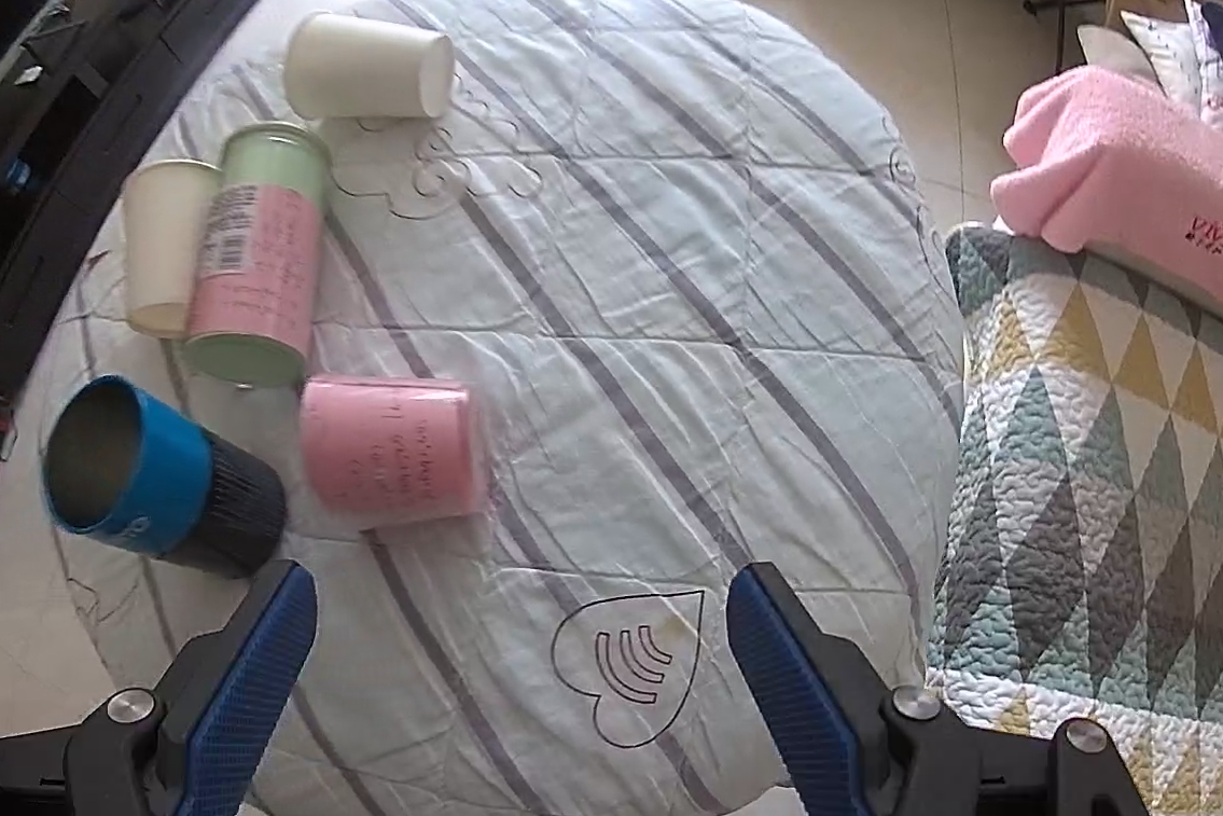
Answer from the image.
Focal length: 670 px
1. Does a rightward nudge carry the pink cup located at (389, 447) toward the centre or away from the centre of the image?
Toward the centre.
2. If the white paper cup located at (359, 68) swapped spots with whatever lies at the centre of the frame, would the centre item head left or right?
Left.
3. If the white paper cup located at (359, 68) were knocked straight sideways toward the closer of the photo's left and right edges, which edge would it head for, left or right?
Left.
